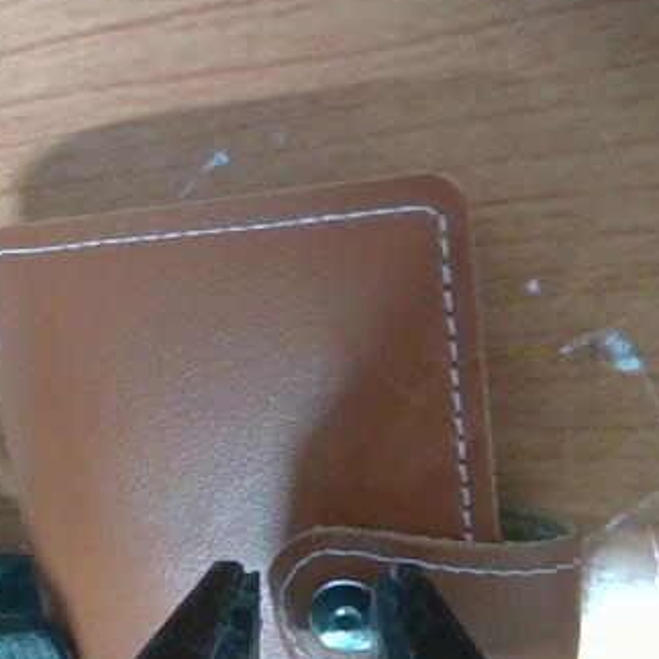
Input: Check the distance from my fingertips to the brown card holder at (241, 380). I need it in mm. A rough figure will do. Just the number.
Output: 31
